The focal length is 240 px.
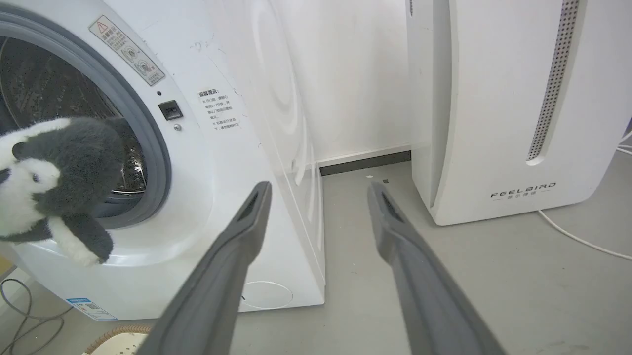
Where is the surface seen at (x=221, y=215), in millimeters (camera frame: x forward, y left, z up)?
(367, 141, -60)

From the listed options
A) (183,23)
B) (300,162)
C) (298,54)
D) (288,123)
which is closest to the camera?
(183,23)

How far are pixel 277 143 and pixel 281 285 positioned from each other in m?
0.284

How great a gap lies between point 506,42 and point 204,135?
46.0 centimetres

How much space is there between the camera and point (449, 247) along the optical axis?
0.585 metres

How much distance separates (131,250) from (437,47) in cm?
66.7

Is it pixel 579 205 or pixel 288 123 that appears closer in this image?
pixel 288 123

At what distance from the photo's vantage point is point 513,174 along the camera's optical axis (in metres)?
0.509

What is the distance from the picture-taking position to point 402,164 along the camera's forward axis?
2.973ft

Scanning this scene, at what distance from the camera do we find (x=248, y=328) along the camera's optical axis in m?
0.537

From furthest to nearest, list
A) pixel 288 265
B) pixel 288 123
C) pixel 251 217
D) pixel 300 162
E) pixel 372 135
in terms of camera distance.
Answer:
1. pixel 372 135
2. pixel 300 162
3. pixel 288 123
4. pixel 288 265
5. pixel 251 217

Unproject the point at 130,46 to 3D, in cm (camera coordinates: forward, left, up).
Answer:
(25.5, 19.9, 14.0)

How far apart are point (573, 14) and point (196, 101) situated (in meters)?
0.540

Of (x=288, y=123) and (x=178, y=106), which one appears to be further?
(x=288, y=123)

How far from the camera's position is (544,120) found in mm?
430

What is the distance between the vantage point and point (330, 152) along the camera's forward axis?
35.63 inches

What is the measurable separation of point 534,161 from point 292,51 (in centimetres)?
66.0

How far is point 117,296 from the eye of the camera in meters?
0.520

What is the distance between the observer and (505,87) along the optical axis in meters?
0.399

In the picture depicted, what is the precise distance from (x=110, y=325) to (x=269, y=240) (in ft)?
1.941

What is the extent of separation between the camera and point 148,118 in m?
0.305

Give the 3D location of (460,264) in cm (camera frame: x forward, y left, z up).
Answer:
(54.6, -33.3, -20.2)

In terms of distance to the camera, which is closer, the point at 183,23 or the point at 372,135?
the point at 183,23
